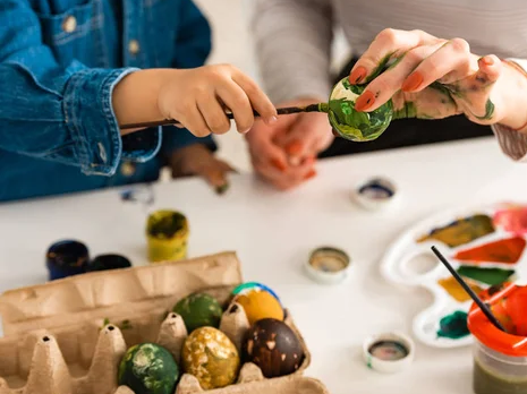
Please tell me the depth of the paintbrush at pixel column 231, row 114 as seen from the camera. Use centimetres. 92.3 cm
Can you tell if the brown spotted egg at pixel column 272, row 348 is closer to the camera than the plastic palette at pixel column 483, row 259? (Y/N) Y
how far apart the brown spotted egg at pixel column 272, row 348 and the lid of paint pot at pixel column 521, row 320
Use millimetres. 186 mm
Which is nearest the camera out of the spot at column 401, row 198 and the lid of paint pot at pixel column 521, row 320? the lid of paint pot at pixel column 521, row 320
